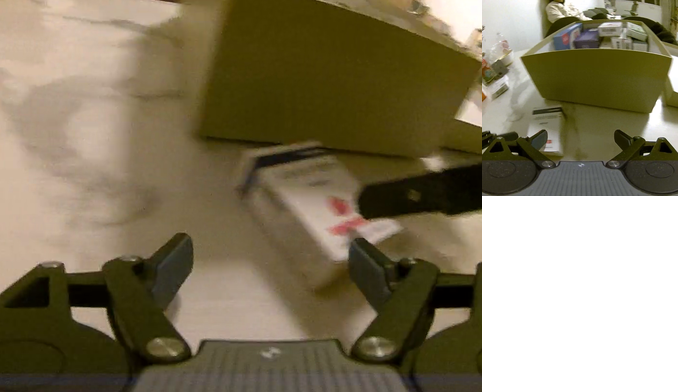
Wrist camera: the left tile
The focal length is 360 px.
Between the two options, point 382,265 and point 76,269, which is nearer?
point 382,265

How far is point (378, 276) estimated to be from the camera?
10.8 cm

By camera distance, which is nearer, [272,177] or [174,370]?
[174,370]

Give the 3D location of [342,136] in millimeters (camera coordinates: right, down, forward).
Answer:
(82, -47, 280)

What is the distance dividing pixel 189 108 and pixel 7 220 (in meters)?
0.15

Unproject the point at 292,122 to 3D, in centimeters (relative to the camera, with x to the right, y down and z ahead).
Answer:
(3.8, -5.3, 26.0)

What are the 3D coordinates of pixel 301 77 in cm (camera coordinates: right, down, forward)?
(4.0, -8.0, 23.3)

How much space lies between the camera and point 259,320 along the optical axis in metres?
0.16

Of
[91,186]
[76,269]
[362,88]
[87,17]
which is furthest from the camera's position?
[87,17]

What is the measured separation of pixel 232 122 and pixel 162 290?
16.2cm

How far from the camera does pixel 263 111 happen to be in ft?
0.81

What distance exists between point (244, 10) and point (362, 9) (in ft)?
0.77

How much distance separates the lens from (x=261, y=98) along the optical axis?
9.42 inches

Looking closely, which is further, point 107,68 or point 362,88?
point 107,68

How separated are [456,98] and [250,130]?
0.19 meters

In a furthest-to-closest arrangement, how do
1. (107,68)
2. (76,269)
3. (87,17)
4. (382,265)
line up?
(87,17) → (107,68) → (76,269) → (382,265)

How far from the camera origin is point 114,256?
164 millimetres

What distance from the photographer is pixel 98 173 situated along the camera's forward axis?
0.20m

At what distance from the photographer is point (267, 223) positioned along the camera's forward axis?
0.656 feet

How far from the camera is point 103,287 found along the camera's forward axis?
9.3cm

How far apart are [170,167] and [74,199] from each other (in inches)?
2.55

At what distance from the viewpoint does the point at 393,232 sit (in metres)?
0.19

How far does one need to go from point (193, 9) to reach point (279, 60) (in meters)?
0.12
